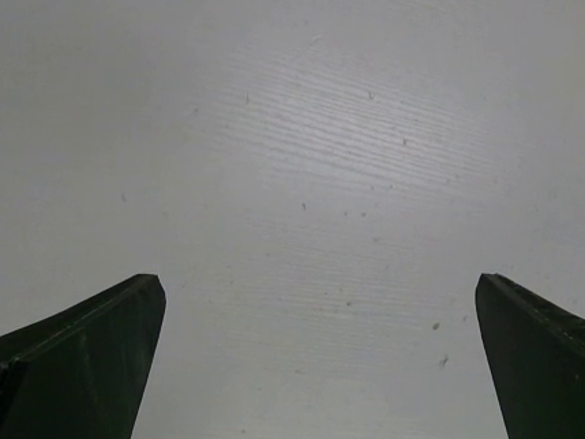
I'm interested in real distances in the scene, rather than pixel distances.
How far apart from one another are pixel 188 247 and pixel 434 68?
0.22 m

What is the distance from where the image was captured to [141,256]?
1.091 feet

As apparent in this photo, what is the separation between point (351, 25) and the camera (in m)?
0.38

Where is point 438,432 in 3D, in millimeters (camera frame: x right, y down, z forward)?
(106, 155, 377)

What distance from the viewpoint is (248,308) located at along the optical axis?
34.7cm

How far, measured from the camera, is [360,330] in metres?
0.37

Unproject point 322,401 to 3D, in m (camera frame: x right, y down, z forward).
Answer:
(0.020, 0.123, 0.357)

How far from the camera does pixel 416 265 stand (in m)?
0.38

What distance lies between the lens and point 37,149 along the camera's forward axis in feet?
1.05

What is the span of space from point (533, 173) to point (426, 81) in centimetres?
11.5

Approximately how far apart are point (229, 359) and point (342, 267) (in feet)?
0.31

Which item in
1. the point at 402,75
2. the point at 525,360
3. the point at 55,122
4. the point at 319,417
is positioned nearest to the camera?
the point at 525,360

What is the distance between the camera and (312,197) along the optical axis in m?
0.36

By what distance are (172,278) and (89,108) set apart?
114 millimetres

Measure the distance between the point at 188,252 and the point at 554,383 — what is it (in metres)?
0.27

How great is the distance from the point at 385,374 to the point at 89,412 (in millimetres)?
288

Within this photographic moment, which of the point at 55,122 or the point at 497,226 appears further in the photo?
the point at 497,226

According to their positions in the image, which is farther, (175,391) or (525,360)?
(175,391)

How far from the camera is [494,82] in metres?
0.40

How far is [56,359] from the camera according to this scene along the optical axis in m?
0.10

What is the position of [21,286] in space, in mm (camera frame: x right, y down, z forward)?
(-154, 39, 316)

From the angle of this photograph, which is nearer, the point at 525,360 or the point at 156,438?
the point at 525,360

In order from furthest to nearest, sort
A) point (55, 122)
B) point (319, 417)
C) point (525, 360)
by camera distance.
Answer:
1. point (319, 417)
2. point (55, 122)
3. point (525, 360)
